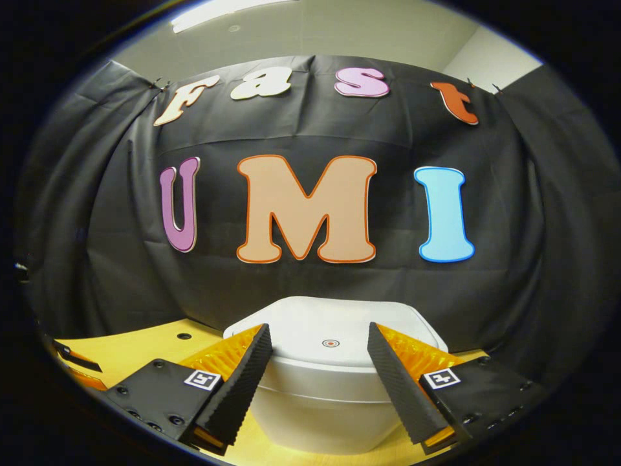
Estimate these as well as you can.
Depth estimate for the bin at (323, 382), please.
11.3 cm
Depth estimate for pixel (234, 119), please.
53.4 cm
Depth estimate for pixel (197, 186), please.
53.1 cm
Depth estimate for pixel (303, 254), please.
50.6 cm
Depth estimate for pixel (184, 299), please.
61.3 cm
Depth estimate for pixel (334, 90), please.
51.9 cm
